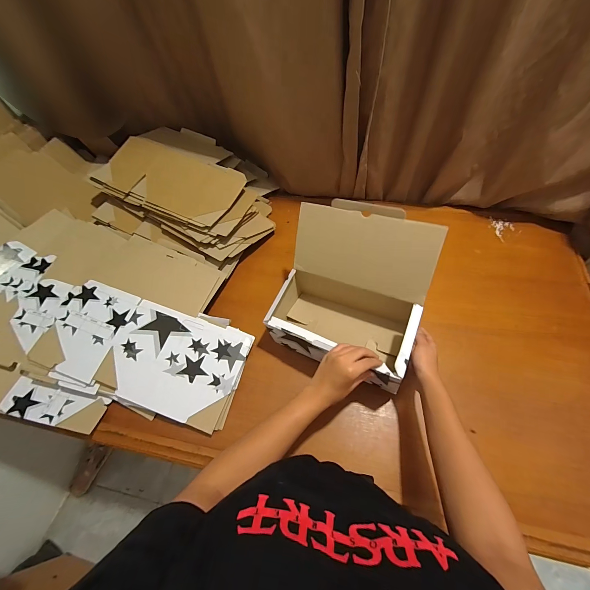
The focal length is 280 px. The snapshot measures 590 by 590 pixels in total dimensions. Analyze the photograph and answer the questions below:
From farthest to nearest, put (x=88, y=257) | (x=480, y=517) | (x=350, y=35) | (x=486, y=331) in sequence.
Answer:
(x=88, y=257)
(x=486, y=331)
(x=350, y=35)
(x=480, y=517)

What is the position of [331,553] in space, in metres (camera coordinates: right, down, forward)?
(0.025, 0.180, 0.193)

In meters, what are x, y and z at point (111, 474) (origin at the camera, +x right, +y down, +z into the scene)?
(-0.779, 0.762, 1.182)

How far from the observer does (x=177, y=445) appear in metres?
0.552

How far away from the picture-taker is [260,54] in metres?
0.550

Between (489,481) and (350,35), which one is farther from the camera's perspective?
(350,35)

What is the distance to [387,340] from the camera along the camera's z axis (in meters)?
0.581

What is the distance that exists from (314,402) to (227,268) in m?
0.437

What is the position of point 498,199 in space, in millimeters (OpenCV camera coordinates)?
(547, -255, 748)

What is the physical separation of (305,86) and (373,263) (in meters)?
0.405

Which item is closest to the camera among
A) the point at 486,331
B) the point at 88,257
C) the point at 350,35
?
the point at 350,35

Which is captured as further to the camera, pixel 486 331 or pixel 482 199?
pixel 482 199

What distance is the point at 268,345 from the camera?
2.109ft

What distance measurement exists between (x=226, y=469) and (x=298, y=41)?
732 mm

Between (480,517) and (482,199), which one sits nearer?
(480,517)

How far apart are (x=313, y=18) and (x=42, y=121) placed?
852 mm

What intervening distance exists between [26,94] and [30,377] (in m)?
0.797

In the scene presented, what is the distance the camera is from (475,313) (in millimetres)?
646

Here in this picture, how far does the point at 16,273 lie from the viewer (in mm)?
653

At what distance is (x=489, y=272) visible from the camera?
0.693 metres

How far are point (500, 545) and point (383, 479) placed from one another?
22.8cm

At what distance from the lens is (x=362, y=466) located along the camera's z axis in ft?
1.669

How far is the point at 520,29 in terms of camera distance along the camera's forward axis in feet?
1.549
